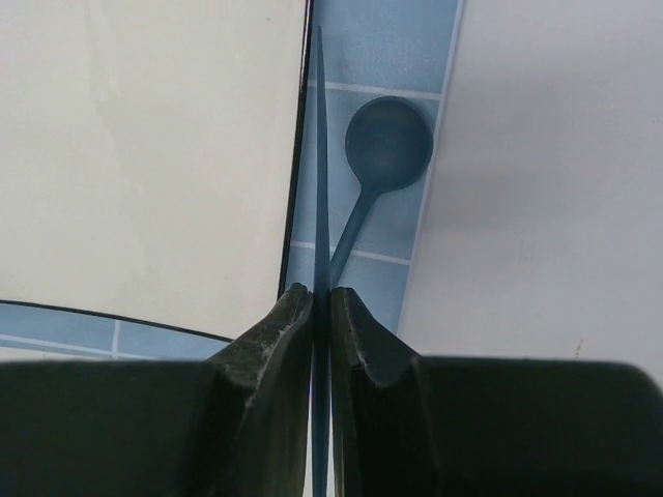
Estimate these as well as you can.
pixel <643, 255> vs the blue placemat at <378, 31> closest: the blue placemat at <378, 31>
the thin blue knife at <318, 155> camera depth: 20 cm
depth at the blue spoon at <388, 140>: 19 cm
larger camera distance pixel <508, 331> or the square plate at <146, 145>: pixel <508, 331>
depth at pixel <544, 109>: 19 cm
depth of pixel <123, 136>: 20 cm
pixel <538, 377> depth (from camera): 3 cm
